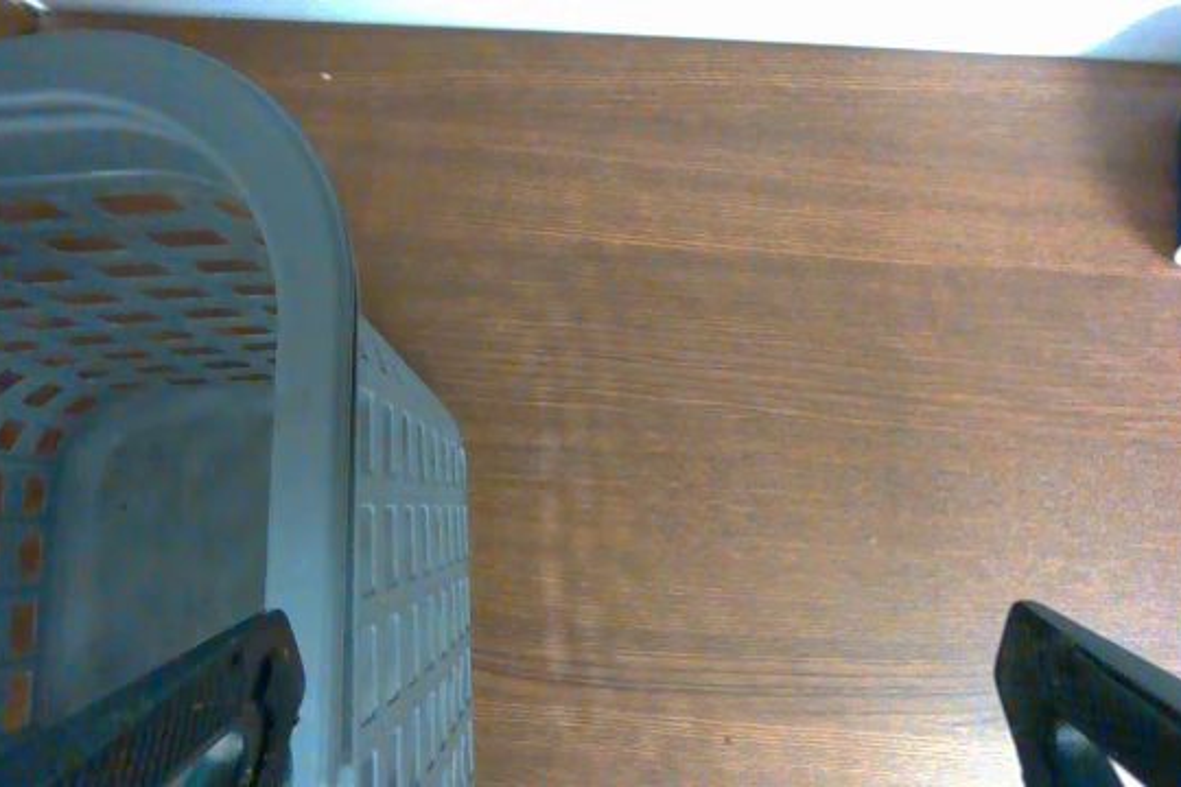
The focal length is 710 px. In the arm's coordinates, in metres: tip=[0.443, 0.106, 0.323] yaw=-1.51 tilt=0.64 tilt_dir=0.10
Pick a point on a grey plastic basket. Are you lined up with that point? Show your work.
Grey plastic basket: pixel (211, 460)
Spot straight below the gripper: (665, 556)
Gap right in the image ~ -0.276 m
Gap up in the image ~ 0.053 m
Image right, in the arm's axes = (cos(yaw), sin(yaw)) = (cos(-1.51), sin(-1.51)) = (0.061, -0.998)
Image up, in the arm's axes = (-sin(yaw), cos(yaw)) = (0.998, 0.061)
Move = gap right * image right + gap up * image up = -0.276 * (0.061, -0.998) + 0.053 * (0.998, 0.061) = (0.036, 0.279) m
Goal = tip + move = (0.443, 0.106) + (0.036, 0.279) = (0.479, 0.385) m
Length of the move = sqrt(0.036**2 + 0.279**2) = 0.281 m
Lined up (within 0.02 m)? 0.281 >= 0.02, so no
